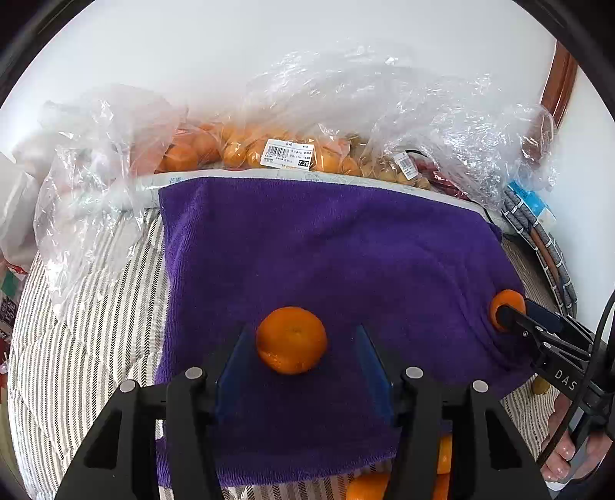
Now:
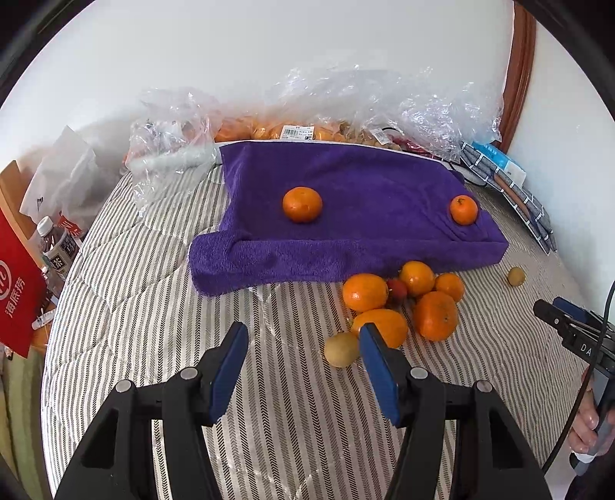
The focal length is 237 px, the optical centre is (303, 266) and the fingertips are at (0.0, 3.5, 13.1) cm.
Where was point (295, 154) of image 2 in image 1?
[282, 203]
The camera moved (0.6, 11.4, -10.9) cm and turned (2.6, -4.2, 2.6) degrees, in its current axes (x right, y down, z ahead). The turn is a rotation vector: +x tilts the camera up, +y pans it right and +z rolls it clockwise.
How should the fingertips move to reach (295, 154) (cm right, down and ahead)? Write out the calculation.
Match in image 1: (282, 203)
Lens distortion: too large to triangulate
Estimated depth ≈ 30.6 cm
Right of the camera ≈ -1.2 cm
Down from the camera ≈ -15.7 cm
Offset = (right, down, depth) - fingertips = (-1.2, -15.7, 30.6) - (0.0, 3.5, 13.1) = (-1.2, -19.2, 17.5) cm
Would closing now pinch that exact spot? no
